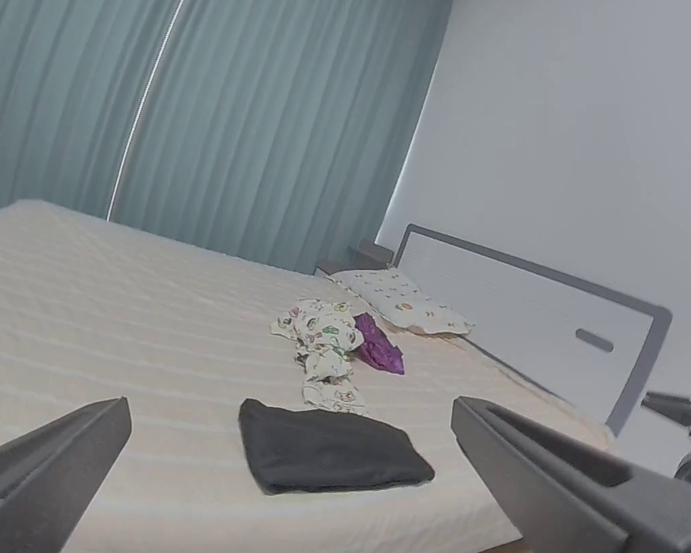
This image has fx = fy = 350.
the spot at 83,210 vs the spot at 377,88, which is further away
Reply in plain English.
It would be the spot at 377,88.
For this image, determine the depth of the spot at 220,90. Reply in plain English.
Roughly 5.5 ft from the viewpoint.
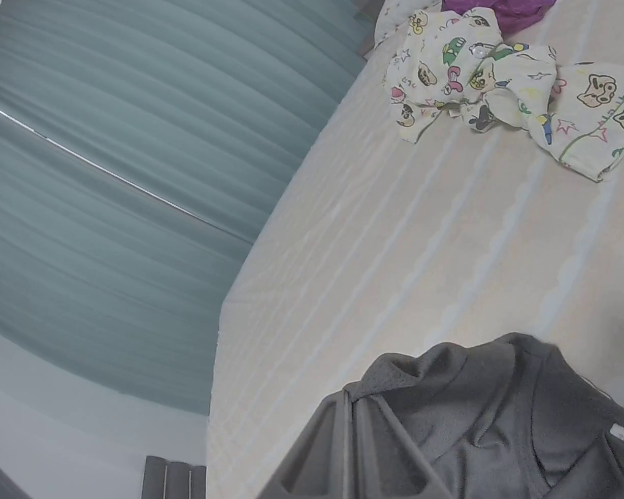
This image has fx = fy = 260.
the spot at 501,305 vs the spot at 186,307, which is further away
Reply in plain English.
It would be the spot at 186,307.
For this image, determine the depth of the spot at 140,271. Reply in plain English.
Roughly 5.0 ft from the viewpoint.
